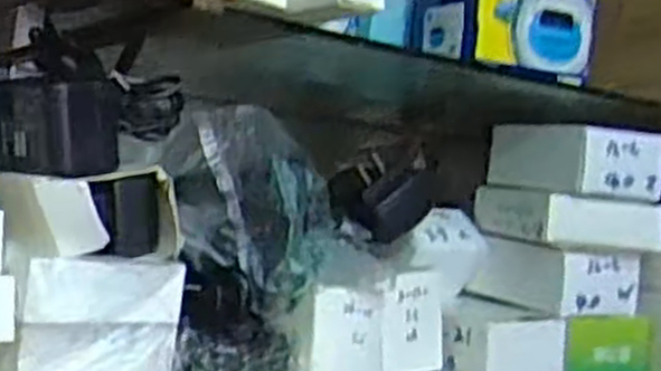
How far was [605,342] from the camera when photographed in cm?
60.1

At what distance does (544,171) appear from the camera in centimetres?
59.6

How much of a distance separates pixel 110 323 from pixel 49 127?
9.4cm

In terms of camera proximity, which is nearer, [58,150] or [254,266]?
[58,150]

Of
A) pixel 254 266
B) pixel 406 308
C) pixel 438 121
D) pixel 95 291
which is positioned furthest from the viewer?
pixel 438 121

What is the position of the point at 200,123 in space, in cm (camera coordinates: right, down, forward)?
(-7.6, -3.6, 52.0)

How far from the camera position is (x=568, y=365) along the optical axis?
59.8 cm

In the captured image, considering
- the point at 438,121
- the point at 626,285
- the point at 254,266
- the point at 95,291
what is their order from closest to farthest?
the point at 95,291 < the point at 254,266 < the point at 626,285 < the point at 438,121

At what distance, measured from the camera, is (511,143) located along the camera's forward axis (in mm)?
635

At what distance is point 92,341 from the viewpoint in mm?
407

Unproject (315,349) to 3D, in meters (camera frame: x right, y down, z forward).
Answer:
(-0.008, 0.089, 0.488)

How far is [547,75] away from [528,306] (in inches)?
6.47

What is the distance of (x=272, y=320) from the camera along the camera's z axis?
1.589 ft

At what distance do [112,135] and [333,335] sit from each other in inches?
6.71

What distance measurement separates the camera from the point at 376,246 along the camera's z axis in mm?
565

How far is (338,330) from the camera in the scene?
1.621 ft

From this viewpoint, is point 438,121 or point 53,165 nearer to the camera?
point 53,165

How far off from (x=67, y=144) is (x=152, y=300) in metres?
0.083

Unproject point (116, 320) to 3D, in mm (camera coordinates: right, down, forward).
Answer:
(-98, 62, 405)

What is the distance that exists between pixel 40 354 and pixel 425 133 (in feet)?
1.727

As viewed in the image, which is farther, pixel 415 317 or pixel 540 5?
pixel 540 5

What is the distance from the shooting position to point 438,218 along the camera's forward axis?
0.637 metres

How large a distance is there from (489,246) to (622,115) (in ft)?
0.536
